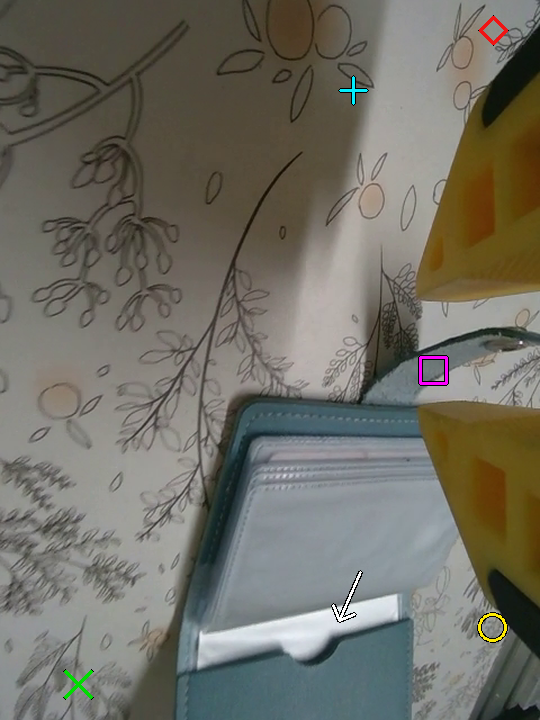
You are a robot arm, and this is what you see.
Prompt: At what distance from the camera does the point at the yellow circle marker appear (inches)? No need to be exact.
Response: 10 inches.

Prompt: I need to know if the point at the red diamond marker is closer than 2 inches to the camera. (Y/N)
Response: N.

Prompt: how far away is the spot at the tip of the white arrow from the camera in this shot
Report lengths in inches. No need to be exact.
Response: 7 inches.

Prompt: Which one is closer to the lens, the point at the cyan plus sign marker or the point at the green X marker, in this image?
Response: The point at the cyan plus sign marker.

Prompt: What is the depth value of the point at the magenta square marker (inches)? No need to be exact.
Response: 5 inches.

